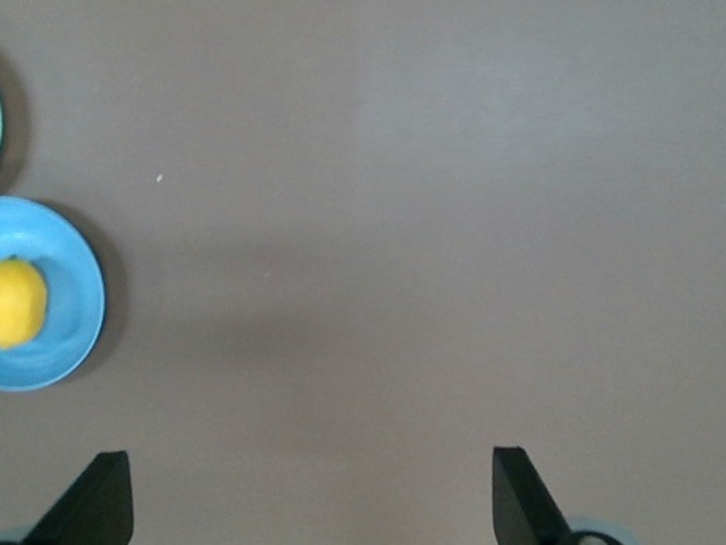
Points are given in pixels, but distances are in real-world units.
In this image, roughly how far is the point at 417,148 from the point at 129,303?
1.091 feet

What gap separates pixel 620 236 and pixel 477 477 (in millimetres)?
286

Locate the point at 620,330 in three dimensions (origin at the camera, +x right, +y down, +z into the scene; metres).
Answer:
(0.256, 0.057, 0.618)

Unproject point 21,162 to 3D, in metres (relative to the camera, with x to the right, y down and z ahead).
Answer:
(-0.345, -0.111, 0.603)

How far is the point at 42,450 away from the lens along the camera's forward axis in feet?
2.172

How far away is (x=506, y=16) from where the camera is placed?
564 millimetres

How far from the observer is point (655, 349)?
621 millimetres

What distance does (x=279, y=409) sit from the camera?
645mm

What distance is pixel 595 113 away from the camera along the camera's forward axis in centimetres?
57.9

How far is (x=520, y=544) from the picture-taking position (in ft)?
0.423

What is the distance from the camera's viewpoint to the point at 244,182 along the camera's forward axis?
601mm

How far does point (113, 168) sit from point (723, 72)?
59.6cm

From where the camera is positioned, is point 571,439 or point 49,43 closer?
point 49,43

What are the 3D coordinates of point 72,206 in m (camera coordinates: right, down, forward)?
(-0.295, -0.067, 0.611)

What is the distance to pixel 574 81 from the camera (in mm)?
574

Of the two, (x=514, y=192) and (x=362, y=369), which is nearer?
(x=514, y=192)

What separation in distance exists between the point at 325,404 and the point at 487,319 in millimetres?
187

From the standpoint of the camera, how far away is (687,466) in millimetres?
643

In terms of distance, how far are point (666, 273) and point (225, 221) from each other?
0.438 meters

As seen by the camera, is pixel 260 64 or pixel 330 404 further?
pixel 330 404

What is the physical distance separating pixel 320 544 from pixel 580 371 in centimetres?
33.0
